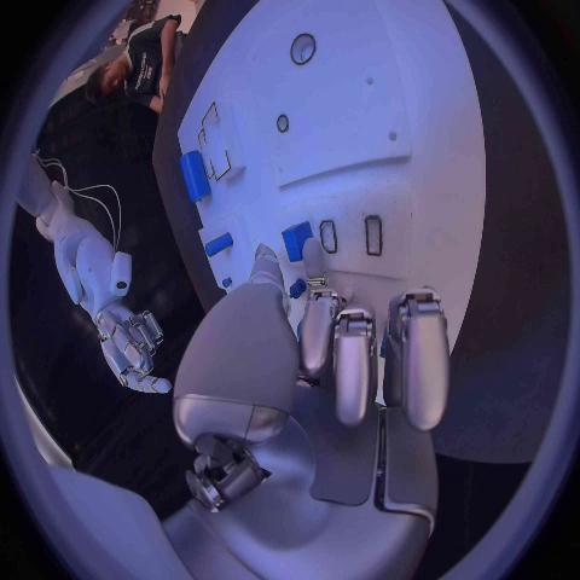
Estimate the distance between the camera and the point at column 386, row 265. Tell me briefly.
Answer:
4.4 inches or so.
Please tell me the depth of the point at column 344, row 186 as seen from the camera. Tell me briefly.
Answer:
Looks like 4.2 inches.
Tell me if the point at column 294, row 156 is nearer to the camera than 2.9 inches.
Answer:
no
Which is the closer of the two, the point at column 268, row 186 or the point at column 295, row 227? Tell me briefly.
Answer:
The point at column 295, row 227, it seems.
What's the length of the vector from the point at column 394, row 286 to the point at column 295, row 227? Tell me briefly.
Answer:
approx 3.5 inches
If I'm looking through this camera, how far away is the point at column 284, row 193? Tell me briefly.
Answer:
Looks like 5.5 inches.
